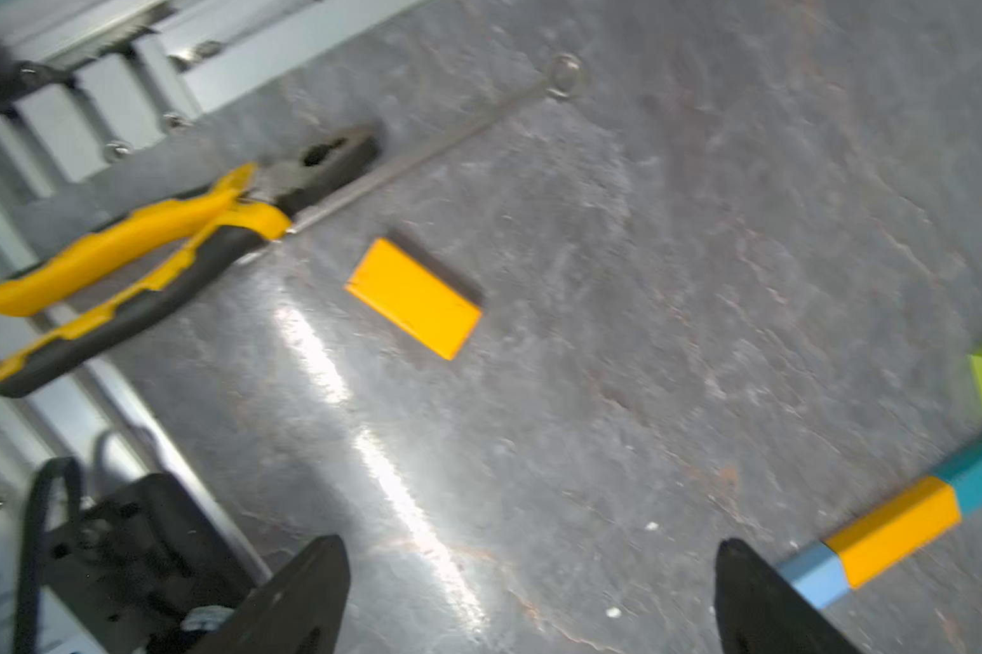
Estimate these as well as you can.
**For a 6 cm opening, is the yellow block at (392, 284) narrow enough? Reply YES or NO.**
YES

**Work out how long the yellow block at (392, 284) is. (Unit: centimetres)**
6.1 cm

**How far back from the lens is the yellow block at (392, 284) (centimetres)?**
20.7 cm

